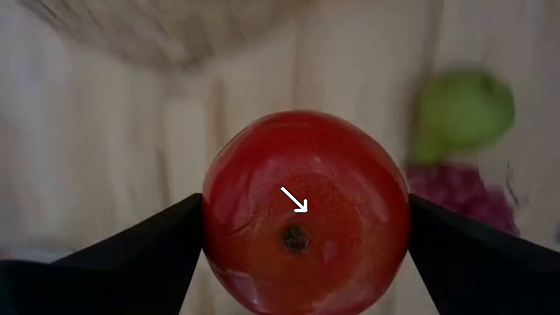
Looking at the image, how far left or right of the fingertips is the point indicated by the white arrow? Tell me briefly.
Close to 0.2 cm to the left.
